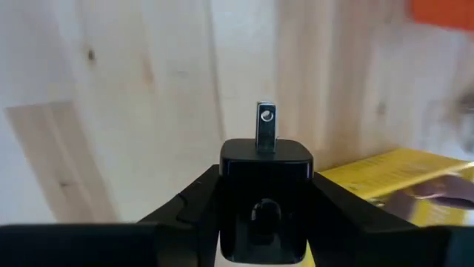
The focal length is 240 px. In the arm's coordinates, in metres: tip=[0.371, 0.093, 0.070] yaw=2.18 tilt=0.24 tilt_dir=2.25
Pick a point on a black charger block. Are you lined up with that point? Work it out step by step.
Black charger block: pixel (266, 193)
Where the gripper would land: (260, 175)
Gap right in the picture ≈ -0.007 m, ignoring height (the point only appears right of the landing spot because of the viewpoint)
Gap up in the picture ≈ 0.009 m, ignoring height (the point only appears below the landing spot because of the viewpoint)
Picture right, in the arm's axes = (cos(yaw), sin(yaw)) = (cos(2.18), sin(2.18)) = (-0.572, 0.820)
Picture up, in the arm's axes = (-sin(yaw), cos(yaw)) = (-0.820, -0.572)
Move = gap right * picture right + gap up * picture up = -0.007 * (-0.572, 0.820) + 0.009 * (-0.820, -0.572) = (-0.003, -0.011) m
Target = tip + move = (0.371, 0.093) + (-0.003, -0.011) = (0.368, 0.082) m
Length of the move = sqrt((-0.003)^2 + (-0.011)^2) = 0.011 m
Lined up (within 0.02 m)? 0.011 < 0.02, so yes
